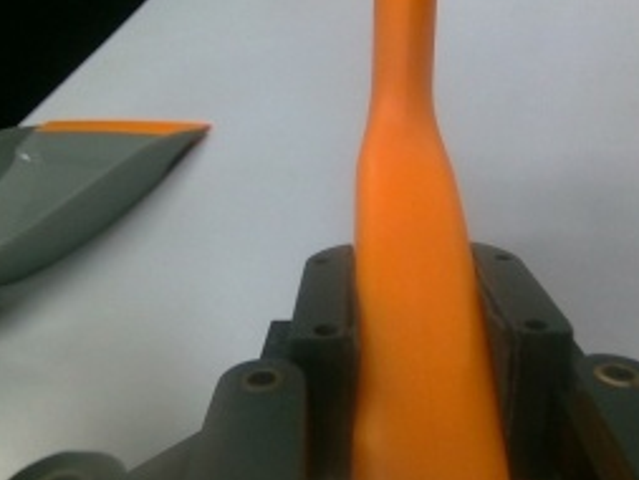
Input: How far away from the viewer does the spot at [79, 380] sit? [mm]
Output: The spot at [79, 380] sits about 224 mm away.
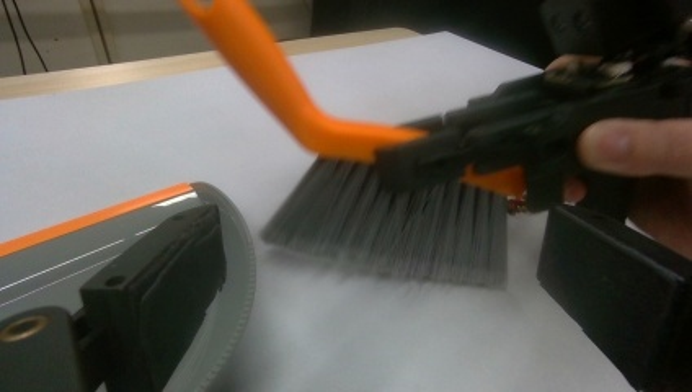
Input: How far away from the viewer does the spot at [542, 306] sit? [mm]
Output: The spot at [542, 306] sits about 207 mm away.
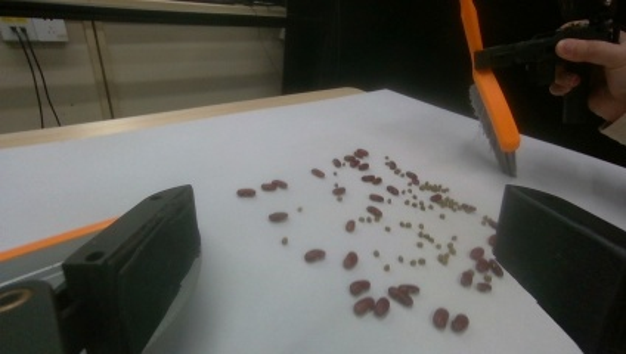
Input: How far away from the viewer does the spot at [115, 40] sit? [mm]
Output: The spot at [115, 40] sits about 1248 mm away.
